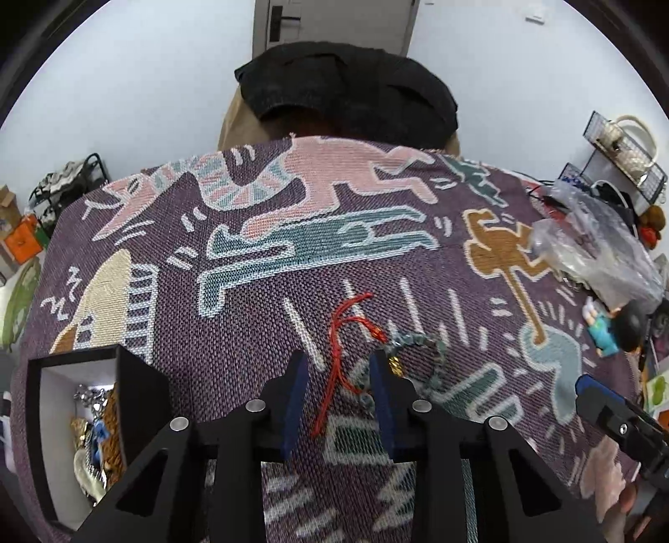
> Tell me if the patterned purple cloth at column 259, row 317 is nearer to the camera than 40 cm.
yes
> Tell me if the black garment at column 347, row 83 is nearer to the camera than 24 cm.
no
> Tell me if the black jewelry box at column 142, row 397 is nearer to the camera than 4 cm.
no
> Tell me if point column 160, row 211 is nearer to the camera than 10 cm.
no
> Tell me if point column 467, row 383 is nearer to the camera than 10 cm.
no
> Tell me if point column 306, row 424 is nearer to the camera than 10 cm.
no
